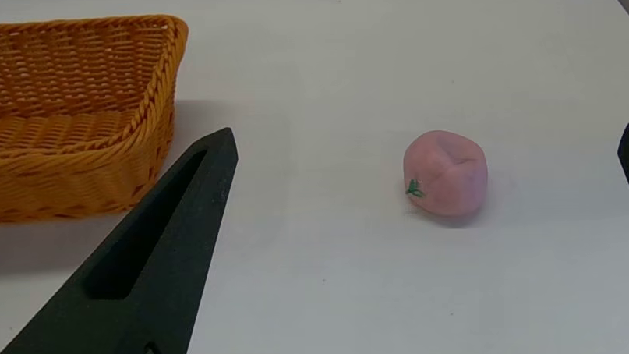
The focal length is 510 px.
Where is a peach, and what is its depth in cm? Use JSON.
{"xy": [445, 174], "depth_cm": 35.3}
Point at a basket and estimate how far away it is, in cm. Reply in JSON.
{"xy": [21, 113], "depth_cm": 47.5}
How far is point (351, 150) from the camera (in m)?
0.43
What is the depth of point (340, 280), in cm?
34.2
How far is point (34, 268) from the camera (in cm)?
35.5
